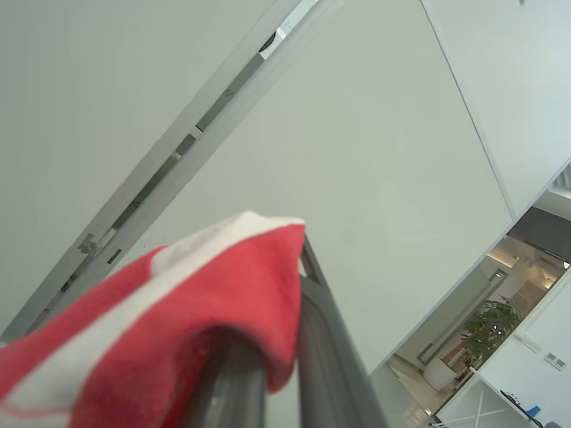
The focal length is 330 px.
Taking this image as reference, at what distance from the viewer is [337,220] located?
2.525 ft

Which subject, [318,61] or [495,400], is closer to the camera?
[318,61]

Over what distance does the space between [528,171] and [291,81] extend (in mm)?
914

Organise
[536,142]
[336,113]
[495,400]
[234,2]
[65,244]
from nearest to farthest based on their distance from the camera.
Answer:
[234,2]
[65,244]
[336,113]
[536,142]
[495,400]

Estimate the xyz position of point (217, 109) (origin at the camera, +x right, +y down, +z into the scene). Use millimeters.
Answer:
(-117, -179, 549)

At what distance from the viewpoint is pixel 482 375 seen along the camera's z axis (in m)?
3.392

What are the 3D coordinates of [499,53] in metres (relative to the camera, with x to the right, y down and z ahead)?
(0.519, -0.390, 0.783)

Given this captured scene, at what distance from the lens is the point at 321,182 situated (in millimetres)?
703

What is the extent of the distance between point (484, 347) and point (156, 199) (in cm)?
412.6

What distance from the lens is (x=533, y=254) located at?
373.1cm

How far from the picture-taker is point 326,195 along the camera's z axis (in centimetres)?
72.6

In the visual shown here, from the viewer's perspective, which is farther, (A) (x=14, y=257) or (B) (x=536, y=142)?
(B) (x=536, y=142)

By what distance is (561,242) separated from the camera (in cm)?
355.4

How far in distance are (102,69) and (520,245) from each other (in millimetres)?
4591

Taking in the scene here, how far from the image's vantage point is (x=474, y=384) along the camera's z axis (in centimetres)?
342.7

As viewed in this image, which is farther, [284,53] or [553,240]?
[553,240]

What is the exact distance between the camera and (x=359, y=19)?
58.1 centimetres

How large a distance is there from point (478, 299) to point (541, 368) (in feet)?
2.889

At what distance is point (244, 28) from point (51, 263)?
51.7cm

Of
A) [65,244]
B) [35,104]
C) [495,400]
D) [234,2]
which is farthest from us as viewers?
[495,400]

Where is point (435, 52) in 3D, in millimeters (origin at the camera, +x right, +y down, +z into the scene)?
(319, -345, 691)

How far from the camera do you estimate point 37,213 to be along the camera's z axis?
19.51 inches

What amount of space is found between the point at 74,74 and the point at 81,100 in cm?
3.6
